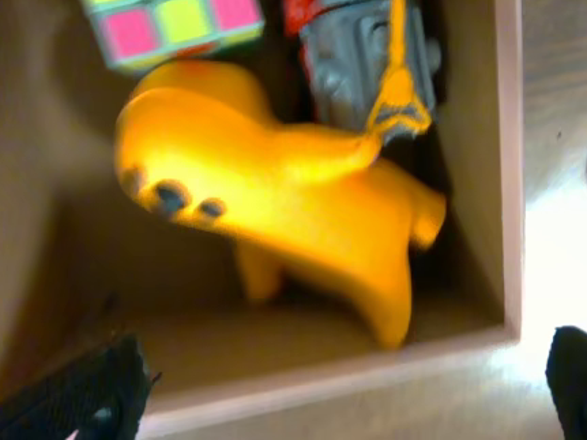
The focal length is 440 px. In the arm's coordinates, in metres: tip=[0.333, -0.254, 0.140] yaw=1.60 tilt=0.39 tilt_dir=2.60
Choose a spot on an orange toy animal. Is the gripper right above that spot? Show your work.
Orange toy animal: at (289, 187)
Where the gripper would land: (306, 252)
Gap right in the image ≈ -0.007 m
Gap up in the image ≈ 0.026 m
Image right, in the arm's axes = (cos(yaw), sin(yaw)) = (cos(1.60), sin(1.60)) = (-0.029, 1.000)
Image up, in the arm's axes = (-sin(yaw), cos(yaw)) = (-1.000, -0.029)
Move = gap right × image right + gap up × image up = -0.007 × (-0.029, 1.000) + 0.026 × (-1.000, -0.029) = (-0.026, -0.008) m
New position = tip + move = (0.333, -0.254) + (-0.026, -0.008) = (0.307, -0.262) m
Length of the move = √((-0.026)² + (-0.008)²) = 0.027 m
Lined up (within 0.02 m)? 0.027 ≥ 0.02, so no
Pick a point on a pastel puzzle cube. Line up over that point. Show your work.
Pastel puzzle cube: at (170, 4)
Where the gripper would land: (306, 252)
Gap right in the image ≈ -0.049 m
Gap up in the image ≈ 0.093 m
Image right, in the arm's axes = (cos(yaw), sin(yaw)) = (cos(1.60), sin(1.60)) = (-0.029, 1.000)
Image up, in the arm's axes = (-sin(yaw), cos(yaw)) = (-1.000, -0.029)
Move = gap right × image right + gap up × image up = -0.049 × (-0.029, 1.000) + 0.093 × (-1.000, -0.029) = (-0.092, -0.052) m
New position = tip + move = (0.333, -0.254) + (-0.092, -0.052) = (0.241, -0.306) m
Length of the move = √((-0.092)² + (-0.052)²) = 0.106 m
Lined up already (within 0.02 m)? 0.106 ≥ 0.02, so no
